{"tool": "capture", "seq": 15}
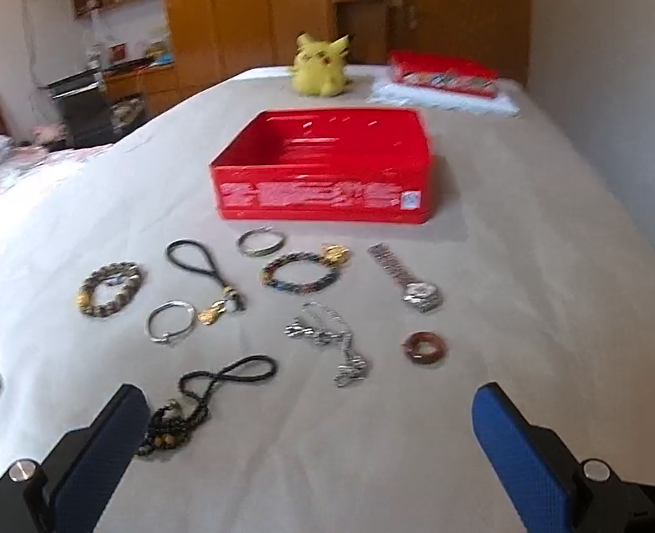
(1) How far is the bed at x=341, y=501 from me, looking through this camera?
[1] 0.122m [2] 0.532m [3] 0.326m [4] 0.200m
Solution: 4
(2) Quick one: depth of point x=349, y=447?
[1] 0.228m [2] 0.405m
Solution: 1
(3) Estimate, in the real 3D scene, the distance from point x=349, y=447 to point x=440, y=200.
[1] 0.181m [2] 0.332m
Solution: 2
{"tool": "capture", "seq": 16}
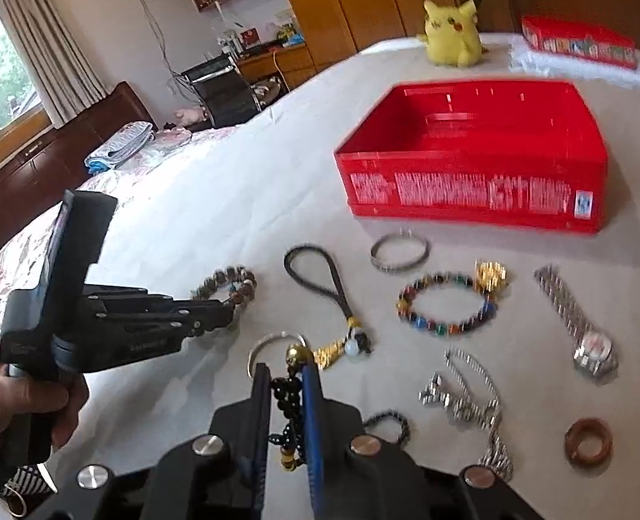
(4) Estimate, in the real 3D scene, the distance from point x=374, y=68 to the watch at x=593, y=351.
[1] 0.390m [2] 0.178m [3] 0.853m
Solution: 3
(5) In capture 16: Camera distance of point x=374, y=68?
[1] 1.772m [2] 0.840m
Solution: 2
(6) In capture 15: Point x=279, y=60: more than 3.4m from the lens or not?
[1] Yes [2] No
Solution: 2
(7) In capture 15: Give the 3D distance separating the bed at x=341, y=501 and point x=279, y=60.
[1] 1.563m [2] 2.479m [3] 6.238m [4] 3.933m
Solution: 2
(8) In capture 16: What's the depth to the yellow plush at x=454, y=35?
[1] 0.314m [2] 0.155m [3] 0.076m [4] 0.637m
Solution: 4
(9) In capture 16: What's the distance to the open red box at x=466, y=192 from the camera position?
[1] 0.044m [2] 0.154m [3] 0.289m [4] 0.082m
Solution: 3
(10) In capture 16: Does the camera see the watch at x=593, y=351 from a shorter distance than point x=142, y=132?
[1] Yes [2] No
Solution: 1
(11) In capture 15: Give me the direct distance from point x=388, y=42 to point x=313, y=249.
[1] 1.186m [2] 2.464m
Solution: 2
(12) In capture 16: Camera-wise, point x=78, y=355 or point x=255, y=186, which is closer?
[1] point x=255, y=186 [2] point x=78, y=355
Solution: 2
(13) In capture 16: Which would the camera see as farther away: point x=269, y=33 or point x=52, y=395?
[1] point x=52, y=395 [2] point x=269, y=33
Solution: 2
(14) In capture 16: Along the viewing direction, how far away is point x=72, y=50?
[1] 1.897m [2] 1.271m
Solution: 1
